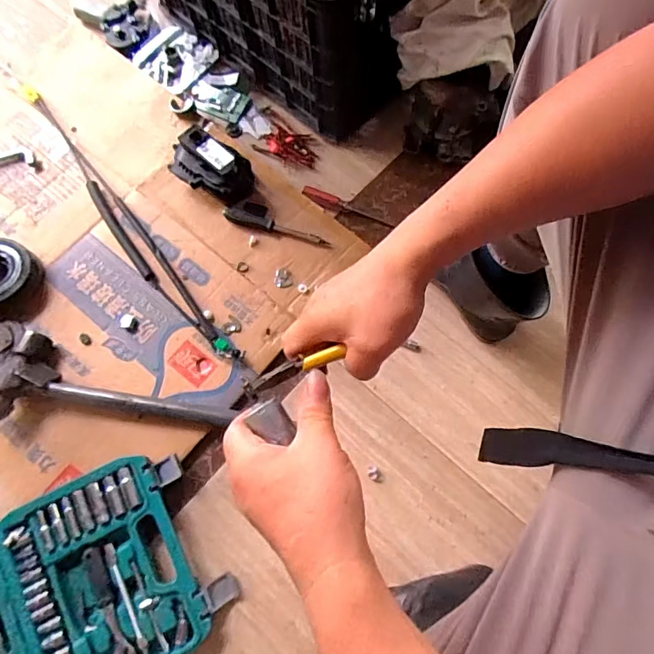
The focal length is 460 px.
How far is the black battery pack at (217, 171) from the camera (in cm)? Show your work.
Endpoints: (174, 144), (253, 192)
True size ≈ 14.4 cm
Apparent size = sqrt((253 - 174)^2 + (192 - 144)^2) = 92 px
Distance from the camera = focal length * true size / apparent size = 460 * 14.4 / 92 = 72.0 cm
